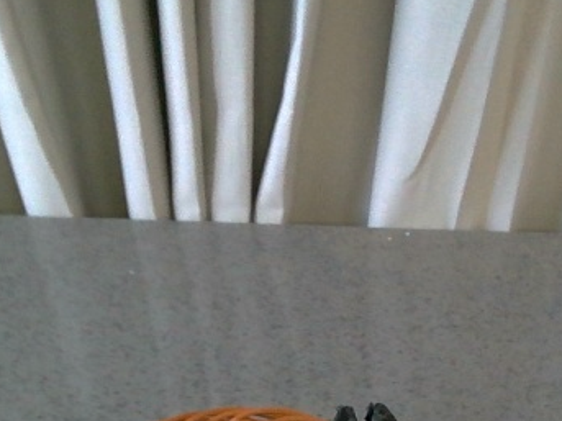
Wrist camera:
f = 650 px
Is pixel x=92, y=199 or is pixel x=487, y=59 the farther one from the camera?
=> Pixel x=92, y=199.
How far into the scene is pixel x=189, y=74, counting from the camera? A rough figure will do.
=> Approx. 20 in.
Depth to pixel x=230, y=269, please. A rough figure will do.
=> Approx. 21 in.
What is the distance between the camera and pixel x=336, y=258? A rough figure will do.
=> Approx. 21 in.
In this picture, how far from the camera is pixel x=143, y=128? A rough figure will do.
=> Approx. 21 in.
